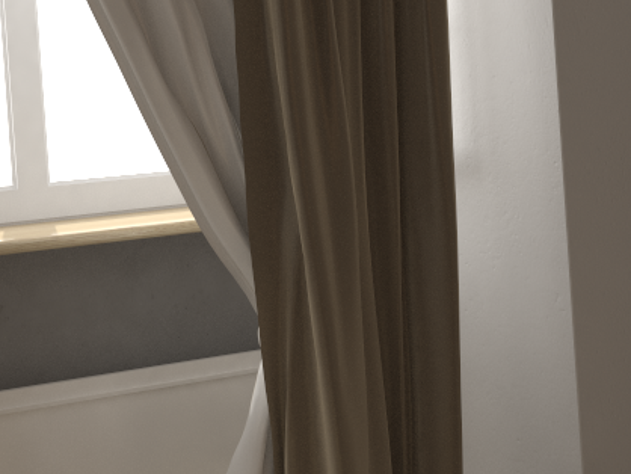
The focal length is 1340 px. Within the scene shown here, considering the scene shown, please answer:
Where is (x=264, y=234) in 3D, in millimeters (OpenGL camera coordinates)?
(-99, 5, -2617)

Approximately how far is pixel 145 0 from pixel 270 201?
460 millimetres

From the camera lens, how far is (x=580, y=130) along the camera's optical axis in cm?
286

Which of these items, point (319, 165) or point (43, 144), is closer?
point (319, 165)

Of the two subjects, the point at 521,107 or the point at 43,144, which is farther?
the point at 43,144

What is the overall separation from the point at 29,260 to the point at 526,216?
1160mm

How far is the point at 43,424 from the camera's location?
312 cm

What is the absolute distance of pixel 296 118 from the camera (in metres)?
2.53

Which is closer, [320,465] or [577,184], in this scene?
[320,465]

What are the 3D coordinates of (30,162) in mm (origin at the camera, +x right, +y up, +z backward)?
(-707, 184, -3285)

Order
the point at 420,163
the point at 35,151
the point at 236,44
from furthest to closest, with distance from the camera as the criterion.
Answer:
the point at 35,151 > the point at 420,163 > the point at 236,44

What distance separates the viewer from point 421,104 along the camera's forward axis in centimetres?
276

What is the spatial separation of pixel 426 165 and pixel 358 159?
5.4 inches

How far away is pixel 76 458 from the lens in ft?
10.4

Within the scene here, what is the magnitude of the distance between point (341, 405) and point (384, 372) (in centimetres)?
27

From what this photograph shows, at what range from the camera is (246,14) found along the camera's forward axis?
257 centimetres

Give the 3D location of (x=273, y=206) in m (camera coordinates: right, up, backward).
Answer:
(-0.08, 0.06, -2.62)

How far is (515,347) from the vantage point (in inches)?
120

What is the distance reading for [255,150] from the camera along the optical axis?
260cm

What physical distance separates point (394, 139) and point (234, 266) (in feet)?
1.37

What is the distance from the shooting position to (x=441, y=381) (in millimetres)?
2792

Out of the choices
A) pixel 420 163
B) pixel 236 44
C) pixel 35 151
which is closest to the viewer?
pixel 236 44

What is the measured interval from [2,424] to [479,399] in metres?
1.10
